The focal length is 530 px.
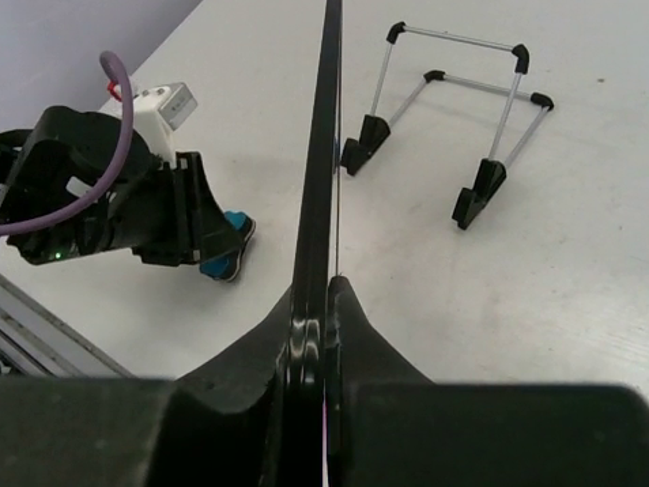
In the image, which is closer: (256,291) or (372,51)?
(256,291)

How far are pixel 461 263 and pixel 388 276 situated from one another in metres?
0.068

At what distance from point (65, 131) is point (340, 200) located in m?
0.292

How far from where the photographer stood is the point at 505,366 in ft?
1.343

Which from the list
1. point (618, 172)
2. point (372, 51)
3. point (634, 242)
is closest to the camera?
point (634, 242)

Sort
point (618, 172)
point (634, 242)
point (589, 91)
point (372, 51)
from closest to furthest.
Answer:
1. point (634, 242)
2. point (618, 172)
3. point (589, 91)
4. point (372, 51)

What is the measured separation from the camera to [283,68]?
2.431ft

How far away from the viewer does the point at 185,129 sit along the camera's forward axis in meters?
0.747

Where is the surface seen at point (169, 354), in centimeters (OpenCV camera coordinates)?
(-15.4, 11.0, 54.0)

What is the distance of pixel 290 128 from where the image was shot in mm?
664

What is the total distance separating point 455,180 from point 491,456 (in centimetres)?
51.2

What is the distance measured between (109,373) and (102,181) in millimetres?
291

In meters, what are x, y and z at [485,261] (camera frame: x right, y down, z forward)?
(0.141, 0.016, 0.464)

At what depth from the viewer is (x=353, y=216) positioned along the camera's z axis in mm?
549

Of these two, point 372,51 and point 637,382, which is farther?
point 372,51

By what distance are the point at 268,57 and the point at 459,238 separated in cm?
44.0

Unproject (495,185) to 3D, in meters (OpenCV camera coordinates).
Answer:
(0.161, -0.054, 0.492)

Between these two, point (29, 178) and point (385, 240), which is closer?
point (29, 178)

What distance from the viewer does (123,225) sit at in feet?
1.348

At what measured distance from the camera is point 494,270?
0.457 m

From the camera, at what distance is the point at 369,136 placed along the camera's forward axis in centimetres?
56.8

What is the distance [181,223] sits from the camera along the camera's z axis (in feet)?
1.493

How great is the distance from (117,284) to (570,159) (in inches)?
19.87
